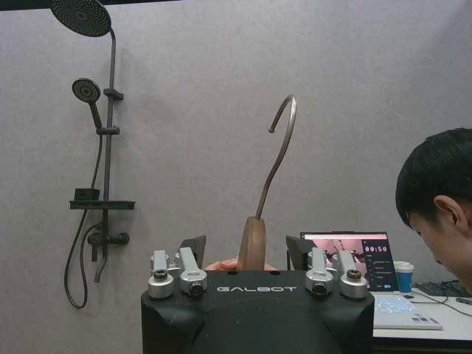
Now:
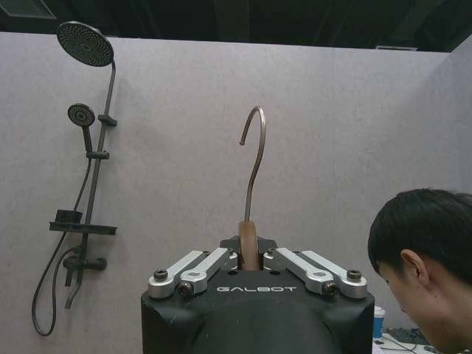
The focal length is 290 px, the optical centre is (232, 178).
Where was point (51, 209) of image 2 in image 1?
[69, 188]
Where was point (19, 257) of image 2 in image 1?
[46, 236]
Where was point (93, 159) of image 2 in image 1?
[104, 135]
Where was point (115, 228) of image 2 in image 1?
[133, 203]
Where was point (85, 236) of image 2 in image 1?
[105, 212]
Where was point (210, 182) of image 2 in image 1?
[224, 149]
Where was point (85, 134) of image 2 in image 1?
[93, 110]
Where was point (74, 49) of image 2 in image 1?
[70, 20]
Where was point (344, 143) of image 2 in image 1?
[363, 95]
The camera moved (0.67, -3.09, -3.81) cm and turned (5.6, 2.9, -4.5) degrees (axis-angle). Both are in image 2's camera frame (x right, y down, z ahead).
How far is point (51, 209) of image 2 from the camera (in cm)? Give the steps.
In image 1: (69, 188)
Lens distortion: small
Without the rotation = (69, 188) rotated by (-5.6, -2.9, 4.5) degrees = (47, 203)
Parallax in y = 203 - 209 = -6 px, too small to triangulate
Estimated depth: about 144.9 cm
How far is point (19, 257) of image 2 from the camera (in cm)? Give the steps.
In image 1: (46, 236)
Lens distortion: small
Without the rotation = (46, 236) rotated by (-5.6, -2.9, 4.5) degrees = (15, 252)
Parallax in y = 252 - 257 = -5 px, too small to triangulate
Estimated depth: about 140.4 cm
